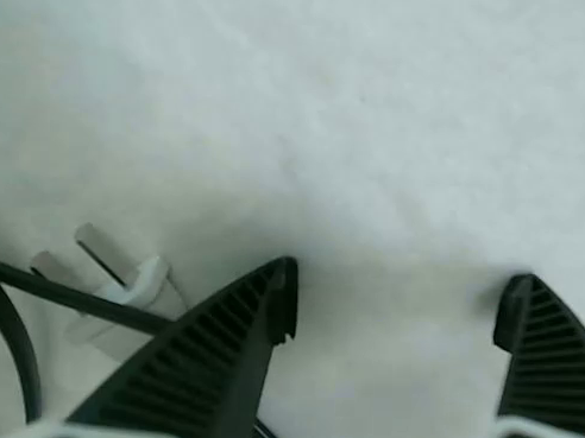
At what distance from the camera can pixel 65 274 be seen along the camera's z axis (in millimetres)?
156

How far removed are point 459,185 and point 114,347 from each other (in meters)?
0.105

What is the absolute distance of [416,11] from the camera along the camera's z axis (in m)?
0.125

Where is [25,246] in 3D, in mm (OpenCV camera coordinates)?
(-77, 8, 161)

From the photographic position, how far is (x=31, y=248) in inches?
6.33

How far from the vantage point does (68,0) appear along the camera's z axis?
5.20 inches

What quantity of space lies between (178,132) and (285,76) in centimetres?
3.2

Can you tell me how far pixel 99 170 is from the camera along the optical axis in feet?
0.490

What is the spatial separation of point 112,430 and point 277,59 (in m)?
0.091

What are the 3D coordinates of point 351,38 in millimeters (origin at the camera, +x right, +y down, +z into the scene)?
(14, -44, 129)

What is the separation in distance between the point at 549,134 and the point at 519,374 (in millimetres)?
64

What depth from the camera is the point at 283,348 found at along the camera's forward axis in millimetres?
167

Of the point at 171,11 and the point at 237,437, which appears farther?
the point at 171,11

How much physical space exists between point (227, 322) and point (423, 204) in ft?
0.207

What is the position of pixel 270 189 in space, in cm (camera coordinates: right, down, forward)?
(-0.6, -0.8, 14.7)

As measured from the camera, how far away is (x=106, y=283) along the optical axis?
0.154 meters

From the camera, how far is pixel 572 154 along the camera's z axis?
135 mm

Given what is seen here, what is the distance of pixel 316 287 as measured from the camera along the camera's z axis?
0.158 metres

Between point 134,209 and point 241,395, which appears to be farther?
point 134,209

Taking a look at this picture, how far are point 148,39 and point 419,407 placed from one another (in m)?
0.134
